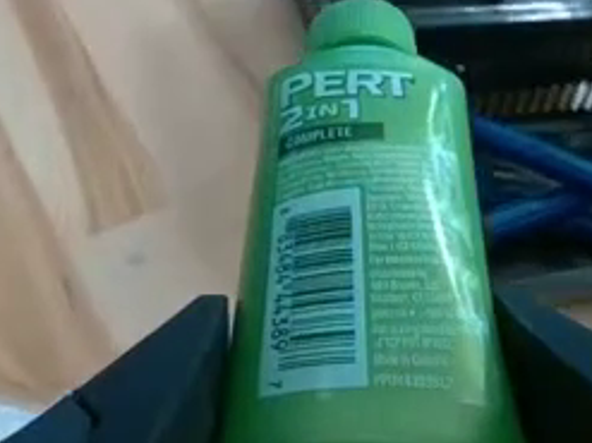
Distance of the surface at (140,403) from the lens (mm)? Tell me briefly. It's about 73 millimeters away.
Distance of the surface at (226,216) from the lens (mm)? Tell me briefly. It's about 286 millimeters away.
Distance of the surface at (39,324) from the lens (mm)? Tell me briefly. It's about 252 millimeters away.
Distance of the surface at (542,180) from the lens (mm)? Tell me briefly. It's about 295 millimeters away.
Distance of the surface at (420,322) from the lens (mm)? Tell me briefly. It's about 91 millimeters away.
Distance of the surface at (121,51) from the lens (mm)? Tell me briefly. It's about 324 millimeters away.
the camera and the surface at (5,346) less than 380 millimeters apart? yes
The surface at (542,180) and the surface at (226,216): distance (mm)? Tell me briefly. Best guess: 120 millimeters.
